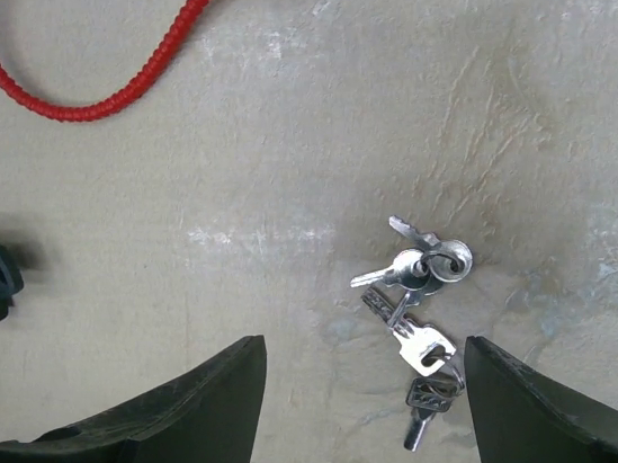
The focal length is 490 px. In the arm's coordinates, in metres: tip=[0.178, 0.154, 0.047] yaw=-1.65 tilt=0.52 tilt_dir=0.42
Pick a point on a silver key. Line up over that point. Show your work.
Silver key: at (428, 349)
Going straight down, the gripper lands at: (390, 302)
Error right in the image ~ 0.015 m
Error up in the image ~ -0.018 m
Image right, in the arm's axes = (cos(yaw), sin(yaw)) = (cos(-1.65), sin(-1.65)) = (-0.079, -0.997)
Image up, in the arm's axes = (-sin(yaw), cos(yaw)) = (0.997, -0.079)
Move = error right * image right + error up * image up = 0.015 * (-0.079, -0.997) + (-0.018) * (0.997, -0.079) = (-0.019, -0.014) m
Goal = tip + move = (0.178, 0.154) + (-0.019, -0.014) = (0.159, 0.140) m
Length of the move = sqrt((-0.019)**2 + (-0.014)**2) = 0.024 m
Already lined up (within 0.02 m)? 0.024 >= 0.02, so no
